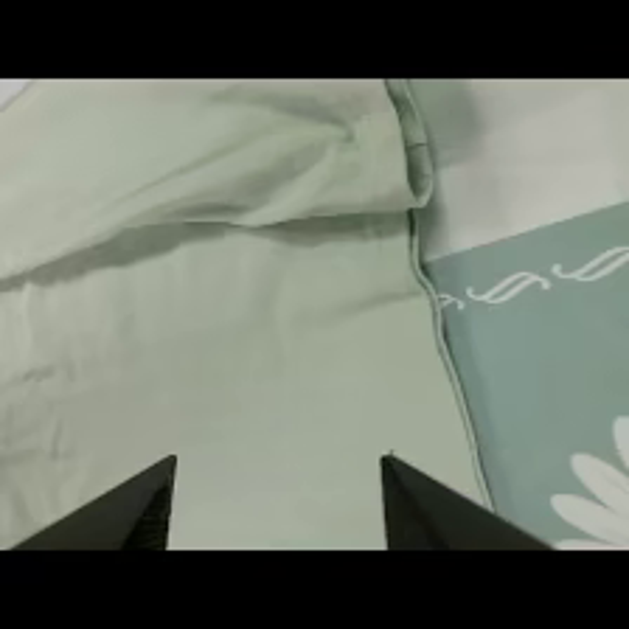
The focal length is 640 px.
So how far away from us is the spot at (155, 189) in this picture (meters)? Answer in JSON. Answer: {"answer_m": 0.366}
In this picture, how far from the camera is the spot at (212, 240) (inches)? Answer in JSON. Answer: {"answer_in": 13.7}
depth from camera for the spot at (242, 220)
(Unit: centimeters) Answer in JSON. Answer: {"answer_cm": 33.0}
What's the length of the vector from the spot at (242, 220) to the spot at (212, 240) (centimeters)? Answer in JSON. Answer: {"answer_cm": 2.6}
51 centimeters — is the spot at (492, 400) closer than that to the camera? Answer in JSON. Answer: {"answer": true}
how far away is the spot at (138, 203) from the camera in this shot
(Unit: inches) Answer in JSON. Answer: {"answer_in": 14.8}
